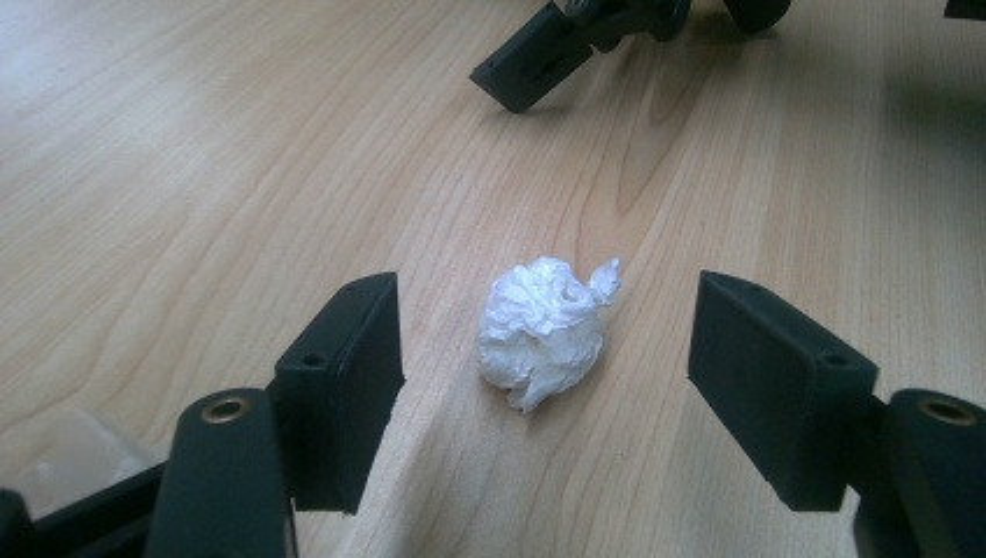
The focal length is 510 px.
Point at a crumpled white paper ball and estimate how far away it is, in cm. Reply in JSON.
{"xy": [542, 333], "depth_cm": 11.6}
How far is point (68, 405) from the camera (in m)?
0.133
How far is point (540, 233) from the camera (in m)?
0.168
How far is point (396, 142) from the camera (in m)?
0.190
